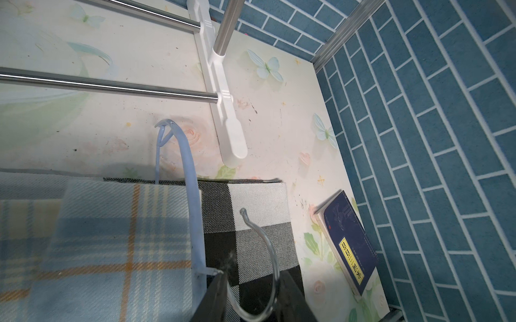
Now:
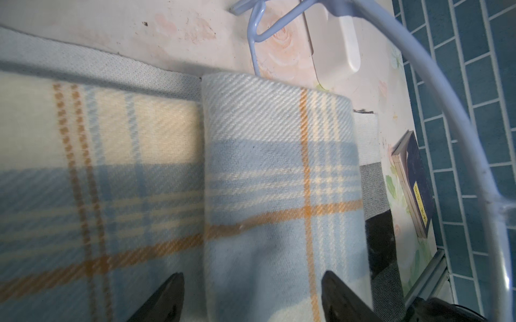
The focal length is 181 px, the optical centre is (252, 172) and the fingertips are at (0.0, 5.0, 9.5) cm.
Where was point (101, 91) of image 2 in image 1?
[15, 201]
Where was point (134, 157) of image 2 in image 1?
[28, 234]
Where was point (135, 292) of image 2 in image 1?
out of view
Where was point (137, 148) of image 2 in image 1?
[30, 229]
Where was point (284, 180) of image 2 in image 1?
[109, 243]
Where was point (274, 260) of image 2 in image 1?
[89, 302]
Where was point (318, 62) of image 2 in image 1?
[222, 150]
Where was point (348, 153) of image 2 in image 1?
[172, 225]
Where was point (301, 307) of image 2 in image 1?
out of view
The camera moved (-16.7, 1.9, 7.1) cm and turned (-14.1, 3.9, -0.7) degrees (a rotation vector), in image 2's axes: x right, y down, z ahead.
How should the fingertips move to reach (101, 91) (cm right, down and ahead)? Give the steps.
In image 1: (15, 201)
Lens distortion: small
With the camera's turn undone = (15, 201) rotated by (14.1, -3.9, 0.7) degrees = (-20, 154)
Parallax in x = -20 - 101 = -121 px
Pixels from centre = -20 - 252 = -272 px
Depth = (focal length * move right - pixels from centre * move ahead) / parallax = (181 * (-16.7) - (-272) * 7.1) / (-121) = (-3022.7 - (-1931.2)) / (-121) = -1091.5 / (-121) = 9.0 cm
Right of the camera ~ -7.5 cm
Down from the camera ~ -3.8 cm
Offset = (right, down, depth) - fingertips = (-7.5, -3.8, 9.0) - (0.0, 5.0, 9.5) = (-7.5, -8.8, -0.5) cm
Between the fingers? no
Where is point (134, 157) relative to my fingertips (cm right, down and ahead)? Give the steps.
In image 1: (28, 234)
Lens distortion: small
With the camera's turn undone = (28, 234) rotated by (14.1, -3.9, 0.7) degrees = (7, 188)
Parallax in x = 7 - 134 = -127 px
Pixels from centre = 7 - 252 = -245 px
Depth = (focal length * move right - pixels from centre * move ahead) / parallax = (181 * (-16.7) - (-245) * 7.1) / (-127) = (-3022.7 - (-1739.5)) / (-127) = -1283.2 / (-127) = 10.1 cm
Right of the camera = (x - centre x) * depth / focal length = (134 - 252) * 10.1 / 181 = -6.6 cm
Down from the camera = (y - centre y) * depth / focal length = (157 - 172) * 10.1 / 181 = -0.8 cm
Offset = (right, down, depth) - fingertips = (-6.6, -0.8, 10.1) - (0.0, 5.0, 9.5) = (-6.6, -5.8, 0.6) cm
Between the fingers? no
